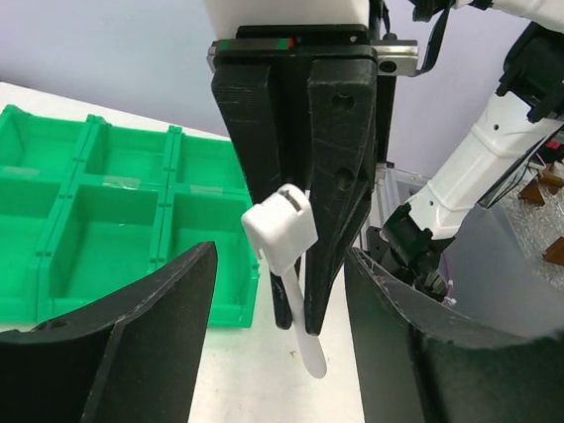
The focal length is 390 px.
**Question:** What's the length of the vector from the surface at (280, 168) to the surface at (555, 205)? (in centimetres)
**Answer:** 90.6 cm

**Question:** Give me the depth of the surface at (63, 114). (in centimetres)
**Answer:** 71.1 cm

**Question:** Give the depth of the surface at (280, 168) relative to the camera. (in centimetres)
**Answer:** 16.3 cm

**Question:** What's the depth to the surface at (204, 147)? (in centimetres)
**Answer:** 69.2 cm

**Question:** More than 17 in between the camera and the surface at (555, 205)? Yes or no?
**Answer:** yes

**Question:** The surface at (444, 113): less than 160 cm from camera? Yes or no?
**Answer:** yes

